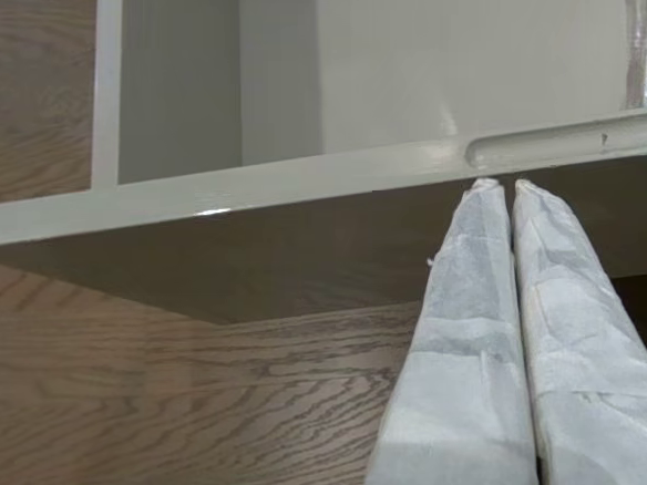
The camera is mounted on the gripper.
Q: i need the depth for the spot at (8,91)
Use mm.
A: 1161 mm
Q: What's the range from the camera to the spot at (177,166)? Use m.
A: 0.509 m
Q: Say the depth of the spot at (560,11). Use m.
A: 0.482 m
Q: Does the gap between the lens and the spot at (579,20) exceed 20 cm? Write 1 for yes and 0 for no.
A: 1
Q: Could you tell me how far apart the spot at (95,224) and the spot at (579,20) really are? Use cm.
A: 34.3 cm
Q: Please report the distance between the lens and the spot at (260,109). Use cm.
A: 54.2 cm
